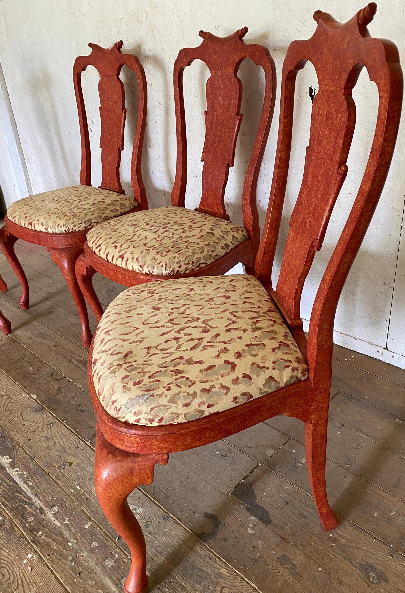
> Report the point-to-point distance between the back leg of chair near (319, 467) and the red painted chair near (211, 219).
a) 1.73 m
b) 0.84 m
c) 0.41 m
b
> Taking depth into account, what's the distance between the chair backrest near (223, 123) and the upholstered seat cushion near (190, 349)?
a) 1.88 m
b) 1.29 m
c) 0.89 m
c
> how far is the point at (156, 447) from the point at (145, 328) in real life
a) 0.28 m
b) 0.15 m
a
